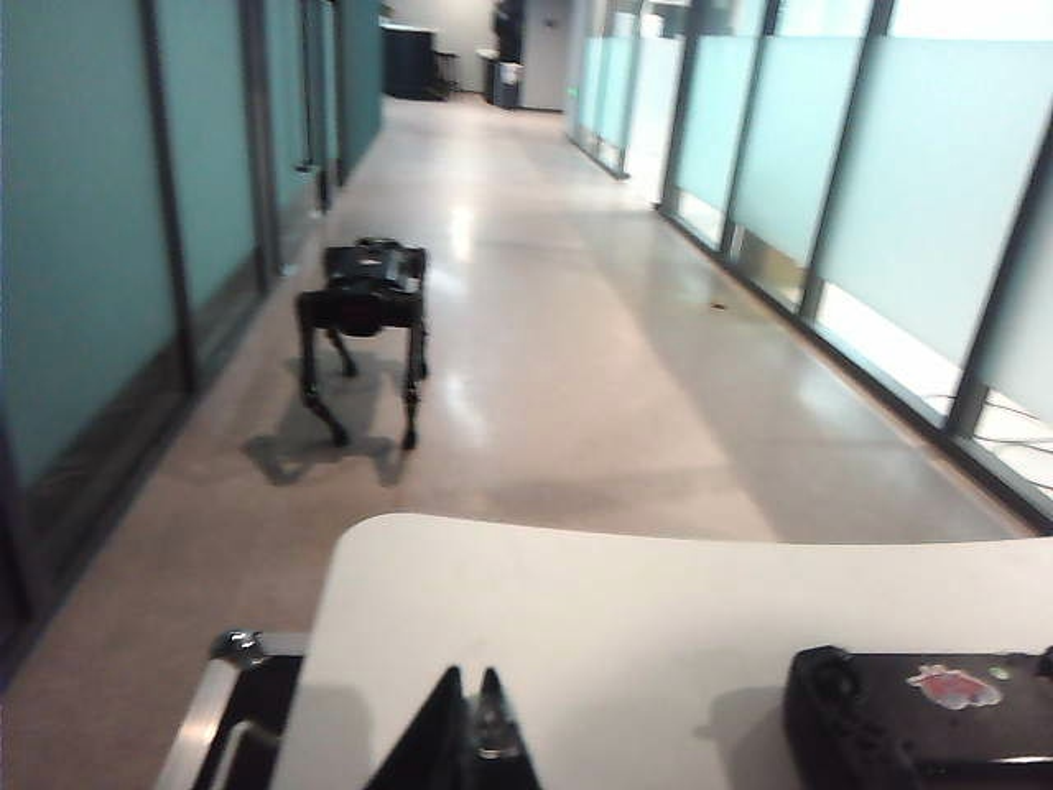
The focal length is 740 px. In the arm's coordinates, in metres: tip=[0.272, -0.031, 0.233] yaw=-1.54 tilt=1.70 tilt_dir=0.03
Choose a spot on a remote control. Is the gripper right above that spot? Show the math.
Remote control: at (923, 718)
Going straight down, the gripper lands: below the image
Error right in the image: about 0.233 m
Error up in the image: about 0.254 m
Image right, in the arm's axes = (cos(yaw), sin(yaw)) = (cos(-1.54), sin(-1.54)) = (0.031, -1.000)
Image up, in the arm's axes = (-sin(yaw), cos(yaw)) = (1.000, 0.031)
Move = error right * image right + error up * image up = 0.233 * (0.031, -1.000) + 0.254 * (1.000, 0.031) = (0.261, -0.225) m
Goal = tip + move = (0.272, -0.031) + (0.261, -0.225) = (0.533, -0.256) m
Distance to move = sqrt(0.261^2 + (-0.225)^2) = 0.345 m
Lined up (within 0.02 m)? 0.345 >= 0.02, so no
